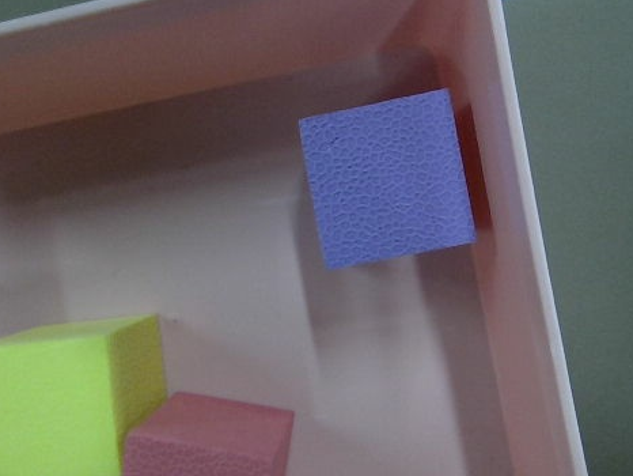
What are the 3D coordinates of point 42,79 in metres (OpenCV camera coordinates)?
(-0.115, -0.067, 0.267)

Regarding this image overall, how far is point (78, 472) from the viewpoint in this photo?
263 mm

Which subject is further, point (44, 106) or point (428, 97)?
point (44, 106)

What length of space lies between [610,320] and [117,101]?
0.858 ft

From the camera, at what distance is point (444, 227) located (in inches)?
9.59

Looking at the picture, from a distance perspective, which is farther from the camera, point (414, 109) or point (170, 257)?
point (170, 257)

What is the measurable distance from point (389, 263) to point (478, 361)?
0.06 m

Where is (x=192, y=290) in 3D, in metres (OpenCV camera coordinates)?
(-0.062, 0.026, 0.319)

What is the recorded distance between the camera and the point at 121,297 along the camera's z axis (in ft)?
1.06

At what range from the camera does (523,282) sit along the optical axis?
220 millimetres

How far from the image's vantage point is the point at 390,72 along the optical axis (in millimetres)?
306

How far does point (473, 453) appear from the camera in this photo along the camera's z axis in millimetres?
304

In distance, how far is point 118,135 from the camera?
322 millimetres

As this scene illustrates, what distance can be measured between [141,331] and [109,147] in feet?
0.31

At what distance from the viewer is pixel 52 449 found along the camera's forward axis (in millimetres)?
264

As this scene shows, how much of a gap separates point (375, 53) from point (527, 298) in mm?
148

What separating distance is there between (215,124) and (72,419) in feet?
0.49

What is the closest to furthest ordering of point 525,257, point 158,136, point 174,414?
point 525,257 < point 174,414 < point 158,136

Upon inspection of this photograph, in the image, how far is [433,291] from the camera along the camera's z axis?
1.001 ft

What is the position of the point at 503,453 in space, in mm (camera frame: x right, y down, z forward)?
(91, 105, 303)

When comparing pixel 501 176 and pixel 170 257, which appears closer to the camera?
pixel 501 176

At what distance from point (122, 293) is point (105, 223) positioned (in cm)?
3.6

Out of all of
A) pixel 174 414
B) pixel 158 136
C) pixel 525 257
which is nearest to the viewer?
pixel 525 257
